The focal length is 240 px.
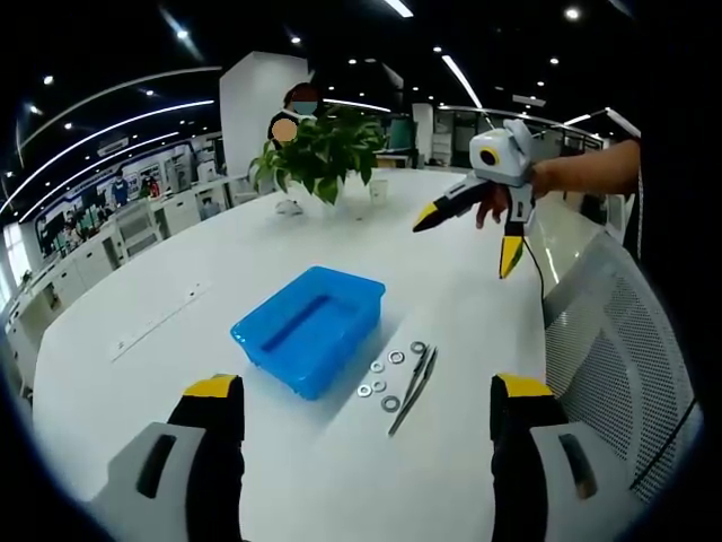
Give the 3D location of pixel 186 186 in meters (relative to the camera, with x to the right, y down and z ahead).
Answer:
(-2.574, -1.215, 2.553)

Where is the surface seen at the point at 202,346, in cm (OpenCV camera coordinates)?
(-23.9, 10.9, 27.7)

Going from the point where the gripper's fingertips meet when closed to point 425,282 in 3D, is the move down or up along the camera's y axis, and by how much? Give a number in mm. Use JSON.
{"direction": "up", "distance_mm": 39}

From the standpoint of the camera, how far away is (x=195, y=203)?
204.2cm

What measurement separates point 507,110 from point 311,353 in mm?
6755

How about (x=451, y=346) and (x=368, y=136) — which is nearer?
(x=451, y=346)

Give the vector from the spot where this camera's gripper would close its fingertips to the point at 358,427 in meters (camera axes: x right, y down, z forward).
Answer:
(-0.011, 0.090, 0.077)

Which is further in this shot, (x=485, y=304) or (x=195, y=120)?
(x=195, y=120)

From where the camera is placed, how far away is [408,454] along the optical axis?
0.164 m

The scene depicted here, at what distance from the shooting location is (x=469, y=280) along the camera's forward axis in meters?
0.394

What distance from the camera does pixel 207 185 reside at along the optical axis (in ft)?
7.845

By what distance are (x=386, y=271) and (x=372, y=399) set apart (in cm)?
25.0

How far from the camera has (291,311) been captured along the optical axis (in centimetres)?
31.9

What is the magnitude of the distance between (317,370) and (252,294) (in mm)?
248

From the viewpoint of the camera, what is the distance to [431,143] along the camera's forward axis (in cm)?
549.8

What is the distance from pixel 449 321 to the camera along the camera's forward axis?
313 mm

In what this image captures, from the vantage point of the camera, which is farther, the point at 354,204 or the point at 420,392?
the point at 354,204

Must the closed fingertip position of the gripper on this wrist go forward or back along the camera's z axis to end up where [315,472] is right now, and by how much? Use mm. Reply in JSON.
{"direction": "forward", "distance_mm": 35}

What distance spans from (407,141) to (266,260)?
1.594 m

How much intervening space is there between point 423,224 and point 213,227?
79.4 cm

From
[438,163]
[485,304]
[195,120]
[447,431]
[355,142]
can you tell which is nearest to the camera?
[447,431]

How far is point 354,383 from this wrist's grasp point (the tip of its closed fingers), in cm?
13.8

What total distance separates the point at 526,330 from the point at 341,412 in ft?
0.883

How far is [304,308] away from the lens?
34.1 cm

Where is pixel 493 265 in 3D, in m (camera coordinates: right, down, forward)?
(0.258, -0.011, 0.433)

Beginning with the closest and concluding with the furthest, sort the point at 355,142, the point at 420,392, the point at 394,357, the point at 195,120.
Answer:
the point at 420,392, the point at 394,357, the point at 355,142, the point at 195,120

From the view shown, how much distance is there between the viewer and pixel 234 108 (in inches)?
113.89
